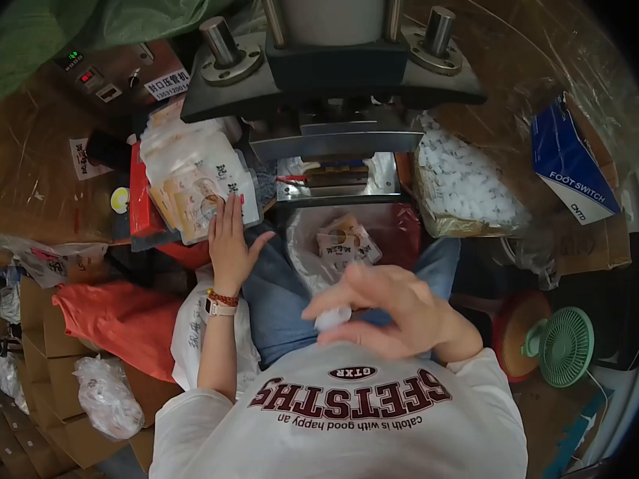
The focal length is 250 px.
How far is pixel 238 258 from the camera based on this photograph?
0.401 m

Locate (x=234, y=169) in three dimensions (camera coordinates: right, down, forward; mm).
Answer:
(-155, -131, 423)

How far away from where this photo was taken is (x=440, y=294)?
539mm

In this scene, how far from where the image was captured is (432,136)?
0.379m

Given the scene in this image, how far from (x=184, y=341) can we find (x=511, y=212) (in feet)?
2.343

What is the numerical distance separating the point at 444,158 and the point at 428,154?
3.1 centimetres

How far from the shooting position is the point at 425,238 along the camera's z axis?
62.0cm

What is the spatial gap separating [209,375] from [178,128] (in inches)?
18.24

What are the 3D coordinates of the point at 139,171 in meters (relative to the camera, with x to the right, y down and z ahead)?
(-0.377, -0.149, 0.404)

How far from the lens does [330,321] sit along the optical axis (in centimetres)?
15.7

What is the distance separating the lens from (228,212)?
0.417m

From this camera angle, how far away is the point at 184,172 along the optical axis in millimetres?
397

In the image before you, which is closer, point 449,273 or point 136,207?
point 136,207

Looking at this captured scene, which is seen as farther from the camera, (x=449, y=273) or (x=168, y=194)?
(x=449, y=273)

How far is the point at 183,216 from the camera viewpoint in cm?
41.7

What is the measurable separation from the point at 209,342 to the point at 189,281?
35.16 inches

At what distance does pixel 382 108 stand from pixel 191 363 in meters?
0.601

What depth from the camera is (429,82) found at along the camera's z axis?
0.144 metres

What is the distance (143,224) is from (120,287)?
0.813 feet

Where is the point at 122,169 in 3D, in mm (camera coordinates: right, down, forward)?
(-514, -193, 476)
